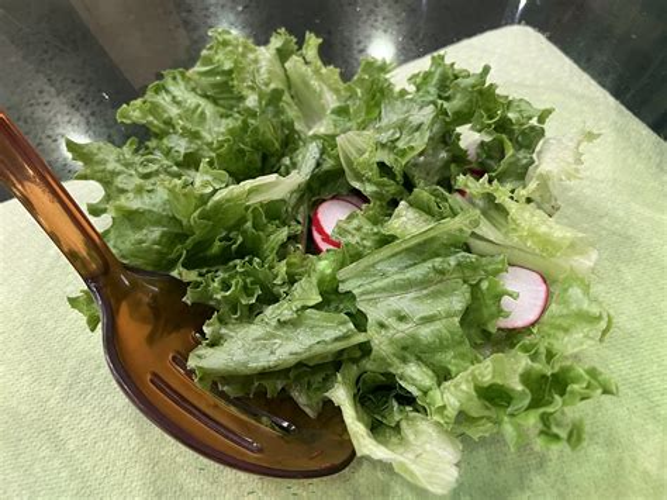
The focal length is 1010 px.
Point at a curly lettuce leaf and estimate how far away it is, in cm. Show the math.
Location: (420, 302)
Endpoints: (405, 386), (434, 224)
Apparent span = √((434 − 405)² + (386 − 224)²) = 165 px
Real span ≈ 6.5 cm
Distance from the camera = focal length × real span ÷ apparent span = 1010 × 6.5 ÷ 165 = 39.8 cm
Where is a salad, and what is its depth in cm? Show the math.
Location: (362, 245)
Endpoints: (121, 110), (615, 389)
Apparent span = √((615 − 121)² + (389 − 110)²) = 567 px
Real span ≈ 23.6 cm
Distance from the camera = focal length × real span ÷ apparent span = 1010 × 23.6 ÷ 567 = 42.0 cm
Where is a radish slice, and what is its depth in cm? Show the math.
Location: (525, 297)
Endpoints: (518, 327), (528, 269)
Apparent span = √((528 − 518)² + (327 − 269)²) = 59 px
Real span ≈ 2.4 cm
Distance from the camera = focal length × real span ÷ apparent span = 1010 × 2.4 ÷ 59 = 41.1 cm
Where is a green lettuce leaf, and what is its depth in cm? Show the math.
Location: (272, 344)
Endpoints: (189, 359), (363, 334)
Apparent span = √((363 − 189)² + (359 − 334)²) = 176 px
Real span ≈ 6.9 cm
Distance from the camera = focal length × real span ÷ apparent span = 1010 × 6.9 ÷ 176 = 39.6 cm
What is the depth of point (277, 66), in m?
0.50
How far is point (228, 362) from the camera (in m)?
0.39
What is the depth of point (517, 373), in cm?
36.0
